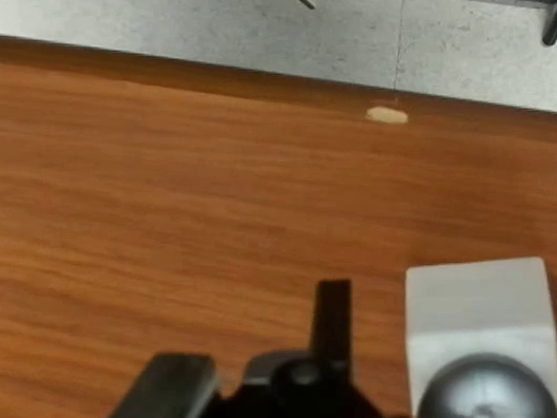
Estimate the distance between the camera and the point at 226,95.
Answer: 0.233m
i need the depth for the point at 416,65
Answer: 0.970m
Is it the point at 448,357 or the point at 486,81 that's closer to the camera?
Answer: the point at 448,357
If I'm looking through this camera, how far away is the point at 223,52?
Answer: 1.017m
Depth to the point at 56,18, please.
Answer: 1.058m
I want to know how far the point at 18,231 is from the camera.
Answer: 0.258m
